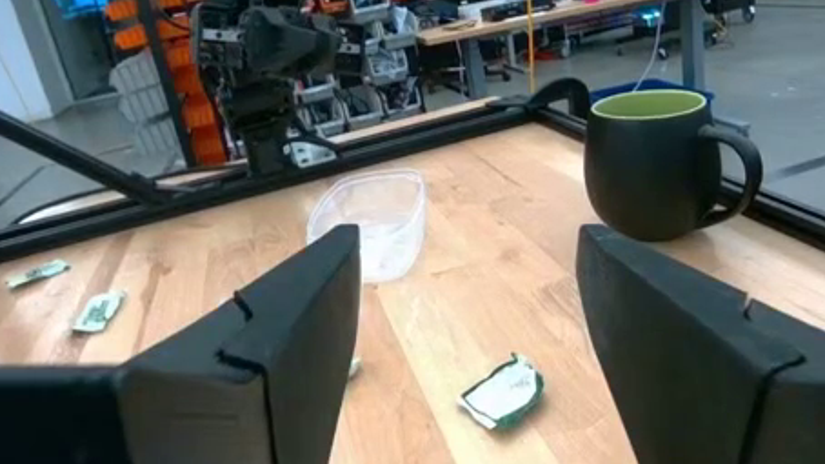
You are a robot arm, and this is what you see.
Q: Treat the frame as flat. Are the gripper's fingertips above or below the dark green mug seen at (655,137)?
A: below
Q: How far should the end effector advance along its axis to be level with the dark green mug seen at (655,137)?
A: 30.4 cm
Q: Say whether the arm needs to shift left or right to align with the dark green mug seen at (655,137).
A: right
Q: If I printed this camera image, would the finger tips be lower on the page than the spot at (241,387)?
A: no
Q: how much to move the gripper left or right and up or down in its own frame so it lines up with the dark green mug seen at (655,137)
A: 16.6 cm right and 8.6 cm down
